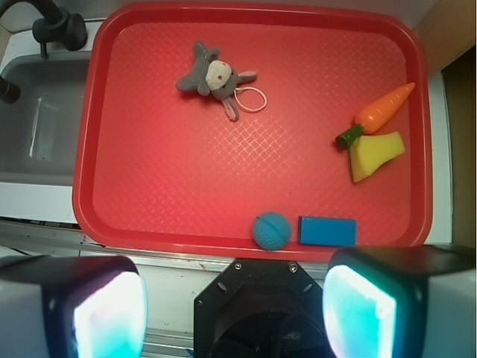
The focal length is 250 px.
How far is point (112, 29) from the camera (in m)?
0.300
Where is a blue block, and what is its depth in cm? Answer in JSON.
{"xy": [327, 230], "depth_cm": 25.5}
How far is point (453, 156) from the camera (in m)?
0.272
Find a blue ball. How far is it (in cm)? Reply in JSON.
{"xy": [271, 230], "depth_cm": 23.8}
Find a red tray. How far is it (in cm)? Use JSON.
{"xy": [112, 172], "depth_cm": 28.6}
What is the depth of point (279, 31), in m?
0.294
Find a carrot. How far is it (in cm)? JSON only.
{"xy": [382, 110], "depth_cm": 26.2}
